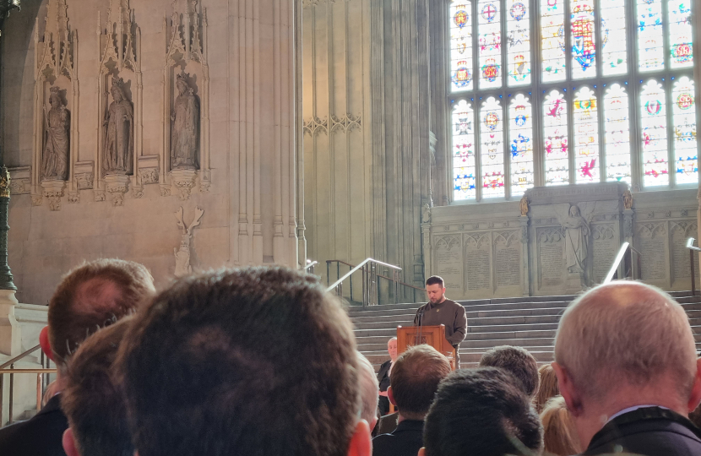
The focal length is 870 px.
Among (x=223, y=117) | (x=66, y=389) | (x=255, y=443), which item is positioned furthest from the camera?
(x=223, y=117)

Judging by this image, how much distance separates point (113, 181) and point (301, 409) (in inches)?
434

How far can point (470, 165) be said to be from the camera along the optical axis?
2105 centimetres

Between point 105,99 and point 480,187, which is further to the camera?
point 480,187

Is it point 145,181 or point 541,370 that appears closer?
point 541,370

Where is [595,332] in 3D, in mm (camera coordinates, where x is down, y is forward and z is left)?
(187, 1557, -439)

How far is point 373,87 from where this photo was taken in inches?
727

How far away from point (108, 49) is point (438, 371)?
9896 mm

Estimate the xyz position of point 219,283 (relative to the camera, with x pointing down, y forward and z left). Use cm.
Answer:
(7, 103, 16)

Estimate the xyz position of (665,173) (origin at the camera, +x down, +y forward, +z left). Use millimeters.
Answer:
(-1214, 19328, -7012)

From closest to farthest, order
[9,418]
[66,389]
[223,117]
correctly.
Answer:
[66,389], [9,418], [223,117]

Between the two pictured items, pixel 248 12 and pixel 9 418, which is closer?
pixel 9 418

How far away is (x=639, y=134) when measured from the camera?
19.7 meters

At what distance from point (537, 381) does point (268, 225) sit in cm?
823

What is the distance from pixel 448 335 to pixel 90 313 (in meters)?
6.52

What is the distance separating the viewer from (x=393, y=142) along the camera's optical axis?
18.7m

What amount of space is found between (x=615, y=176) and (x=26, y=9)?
518 inches

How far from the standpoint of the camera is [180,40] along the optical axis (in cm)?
1146

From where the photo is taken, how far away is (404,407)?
120 inches

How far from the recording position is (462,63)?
2142 centimetres

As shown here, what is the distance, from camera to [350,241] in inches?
714

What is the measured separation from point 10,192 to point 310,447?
12.0 m

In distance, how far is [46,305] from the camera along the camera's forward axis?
36.9ft
